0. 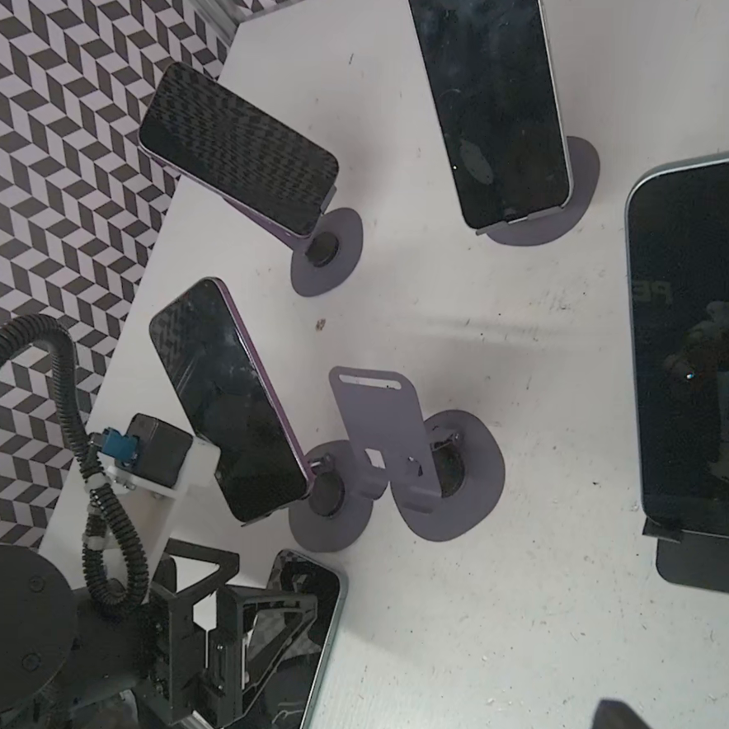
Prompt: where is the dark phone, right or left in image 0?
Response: left

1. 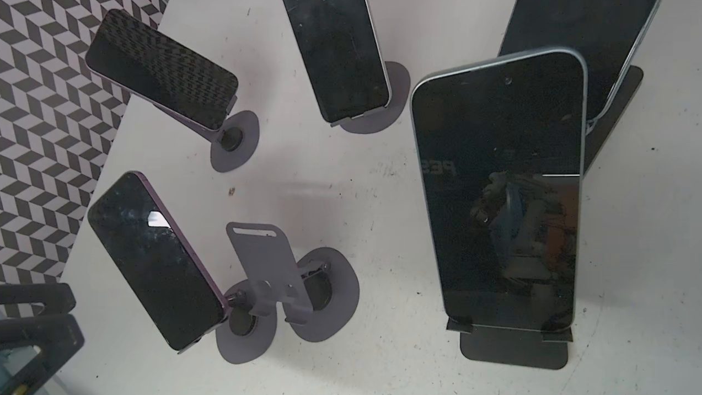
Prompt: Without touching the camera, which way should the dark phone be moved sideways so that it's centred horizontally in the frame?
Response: left

